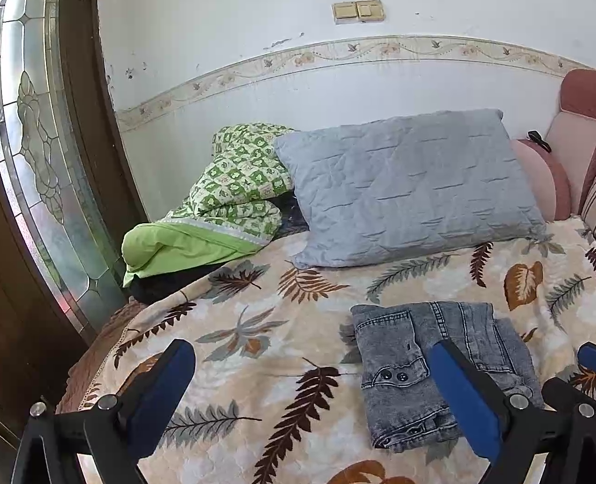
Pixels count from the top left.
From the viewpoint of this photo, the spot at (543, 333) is 309 mm away.
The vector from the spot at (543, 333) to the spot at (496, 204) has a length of 349 mm.
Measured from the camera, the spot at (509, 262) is 510 mm away.
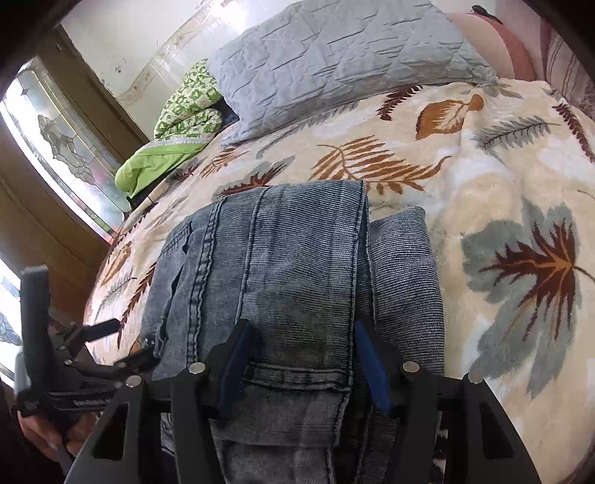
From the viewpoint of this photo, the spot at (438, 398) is 59 mm away.
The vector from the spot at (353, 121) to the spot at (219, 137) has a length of 439 mm.
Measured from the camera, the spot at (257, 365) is 107 mm away.
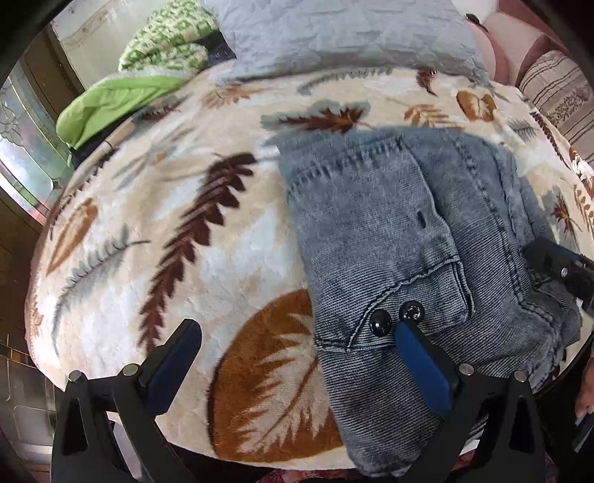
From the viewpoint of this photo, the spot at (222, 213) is 190 mm away.
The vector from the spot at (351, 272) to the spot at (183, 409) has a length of 153 mm.
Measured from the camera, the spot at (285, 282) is 155 mm away.
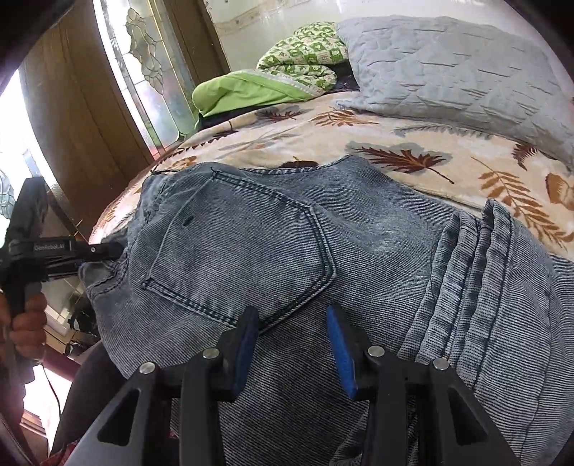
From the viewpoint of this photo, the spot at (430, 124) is 307 mm away.
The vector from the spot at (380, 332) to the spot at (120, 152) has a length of 1041 mm.
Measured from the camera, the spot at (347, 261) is 128 mm away.
